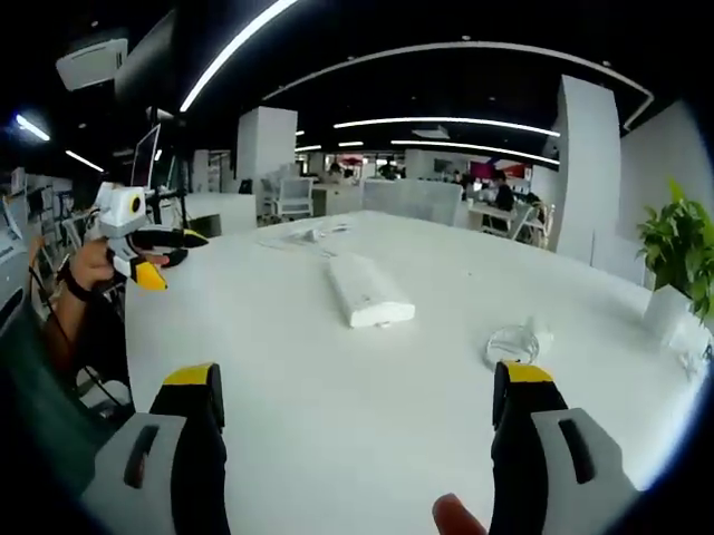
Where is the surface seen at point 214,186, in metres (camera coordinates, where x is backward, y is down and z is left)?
(-4.779, -1.955, 3.454)

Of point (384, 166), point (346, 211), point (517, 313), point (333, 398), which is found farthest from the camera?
point (384, 166)

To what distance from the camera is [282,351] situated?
24.6 cm

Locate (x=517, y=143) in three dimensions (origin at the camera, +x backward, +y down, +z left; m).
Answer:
(-3.375, -2.436, -3.165)

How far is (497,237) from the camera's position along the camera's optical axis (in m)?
0.895

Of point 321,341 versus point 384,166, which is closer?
point 321,341

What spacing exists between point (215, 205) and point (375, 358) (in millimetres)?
2201

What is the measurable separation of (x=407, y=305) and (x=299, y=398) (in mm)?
185

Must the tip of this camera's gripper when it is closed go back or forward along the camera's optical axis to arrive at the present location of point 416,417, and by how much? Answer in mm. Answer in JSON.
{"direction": "forward", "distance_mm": 45}

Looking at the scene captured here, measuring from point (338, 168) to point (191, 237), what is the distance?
16.891 ft

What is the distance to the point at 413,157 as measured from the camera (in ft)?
15.720

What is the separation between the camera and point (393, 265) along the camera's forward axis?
0.506 m

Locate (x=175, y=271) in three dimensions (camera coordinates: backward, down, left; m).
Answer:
(-0.412, 0.011, 0.401)

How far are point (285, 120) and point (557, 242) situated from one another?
17.643 ft

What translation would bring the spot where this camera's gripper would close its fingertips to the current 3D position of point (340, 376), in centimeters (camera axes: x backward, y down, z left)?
(-9.2, 5.5, 2.7)

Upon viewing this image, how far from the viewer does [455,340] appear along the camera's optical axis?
0.273m

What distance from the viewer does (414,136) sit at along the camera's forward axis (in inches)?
179.85

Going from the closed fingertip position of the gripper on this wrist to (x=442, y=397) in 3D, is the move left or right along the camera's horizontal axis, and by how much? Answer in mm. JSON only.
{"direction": "right", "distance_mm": 72}

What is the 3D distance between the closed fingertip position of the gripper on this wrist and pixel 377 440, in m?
0.088

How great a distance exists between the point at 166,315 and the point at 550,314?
648 mm

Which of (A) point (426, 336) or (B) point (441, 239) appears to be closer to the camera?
(A) point (426, 336)

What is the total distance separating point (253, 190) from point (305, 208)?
74.14 inches

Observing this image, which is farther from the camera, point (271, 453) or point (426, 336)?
point (426, 336)

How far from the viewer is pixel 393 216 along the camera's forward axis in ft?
3.727

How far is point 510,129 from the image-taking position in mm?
3170

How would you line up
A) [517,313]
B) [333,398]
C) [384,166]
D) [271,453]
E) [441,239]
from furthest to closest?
1. [384,166]
2. [441,239]
3. [517,313]
4. [333,398]
5. [271,453]

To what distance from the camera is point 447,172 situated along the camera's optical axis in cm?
449.7
